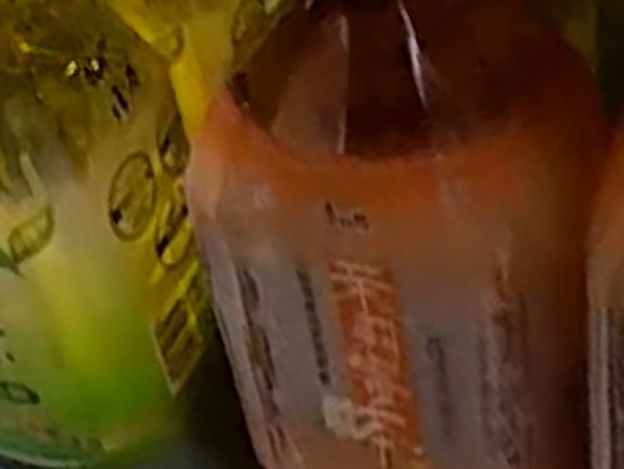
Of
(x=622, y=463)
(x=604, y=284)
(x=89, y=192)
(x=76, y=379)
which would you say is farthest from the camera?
(x=76, y=379)

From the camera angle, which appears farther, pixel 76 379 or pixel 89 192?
pixel 76 379

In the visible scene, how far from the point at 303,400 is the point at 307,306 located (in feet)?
0.13

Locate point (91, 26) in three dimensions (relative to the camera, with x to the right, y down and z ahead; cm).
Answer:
(-6.5, -6.1, 36.9)

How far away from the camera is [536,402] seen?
31.3 centimetres

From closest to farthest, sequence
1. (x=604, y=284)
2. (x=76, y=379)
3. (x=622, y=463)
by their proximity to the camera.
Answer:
(x=604, y=284)
(x=622, y=463)
(x=76, y=379)

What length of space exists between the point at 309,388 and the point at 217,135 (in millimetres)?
76

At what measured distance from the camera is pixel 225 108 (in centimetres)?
30.4

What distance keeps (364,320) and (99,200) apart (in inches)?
3.14

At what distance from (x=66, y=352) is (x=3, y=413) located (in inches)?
1.58

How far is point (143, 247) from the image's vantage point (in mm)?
358

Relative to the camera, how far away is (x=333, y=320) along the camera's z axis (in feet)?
1.03

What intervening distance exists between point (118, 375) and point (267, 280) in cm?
8.2

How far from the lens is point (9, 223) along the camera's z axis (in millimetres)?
327

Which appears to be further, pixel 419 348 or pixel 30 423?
pixel 30 423

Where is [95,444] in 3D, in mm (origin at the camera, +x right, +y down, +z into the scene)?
(-66, 64, 386)

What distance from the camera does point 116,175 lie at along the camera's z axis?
338 millimetres

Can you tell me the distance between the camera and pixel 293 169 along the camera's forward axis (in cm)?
28.2

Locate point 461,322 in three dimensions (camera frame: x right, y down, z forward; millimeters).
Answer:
(35, 21, 298)

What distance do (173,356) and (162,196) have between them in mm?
51

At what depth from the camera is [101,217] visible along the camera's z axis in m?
0.34

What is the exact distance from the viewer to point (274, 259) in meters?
0.30

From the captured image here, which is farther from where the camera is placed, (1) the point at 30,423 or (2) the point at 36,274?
(1) the point at 30,423
